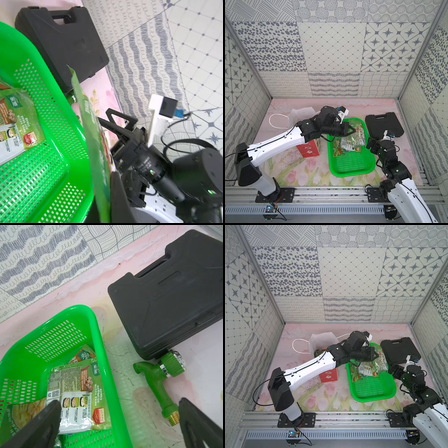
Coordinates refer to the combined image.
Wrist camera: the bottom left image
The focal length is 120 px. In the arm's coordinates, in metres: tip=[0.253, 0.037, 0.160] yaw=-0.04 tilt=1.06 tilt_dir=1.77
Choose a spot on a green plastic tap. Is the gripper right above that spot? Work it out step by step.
Green plastic tap: at (159, 379)
Spot straight below the gripper: (152, 411)
Error right in the picture: about 0.021 m
Error up in the picture: about 0.044 m
Picture right, in the arm's axes = (cos(yaw), sin(yaw)) = (cos(-0.04), sin(-0.04)) = (0.999, -0.040)
Picture up, in the arm's axes = (-sin(yaw), cos(yaw)) = (0.040, 0.999)
Move = error right * picture right + error up * picture up = 0.021 * (0.999, -0.040) + 0.044 * (0.040, 0.999) = (0.023, 0.043) m
Goal = tip + move = (0.253, 0.037) + (0.023, 0.043) = (0.276, 0.080) m
Distance to move = sqrt(0.023^2 + 0.043^2) = 0.049 m
Lined up (within 0.02 m)? 0.049 >= 0.02, so no
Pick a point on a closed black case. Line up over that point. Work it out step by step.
Closed black case: at (192, 292)
Spot straight below the gripper: (152, 411)
Error right in the picture: about 0.099 m
Error up in the picture: about 0.158 m
Picture right, in the arm's axes = (cos(yaw), sin(yaw)) = (cos(-0.04), sin(-0.04)) = (0.999, -0.040)
Picture up, in the arm's axes = (-sin(yaw), cos(yaw)) = (0.040, 0.999)
Move = error right * picture right + error up * picture up = 0.099 * (0.999, -0.040) + 0.158 * (0.040, 0.999) = (0.105, 0.154) m
Goal = tip + move = (0.253, 0.037) + (0.105, 0.154) = (0.358, 0.191) m
Distance to move = sqrt(0.105^2 + 0.154^2) = 0.186 m
Lined up already (within 0.02 m)? 0.186 >= 0.02, so no
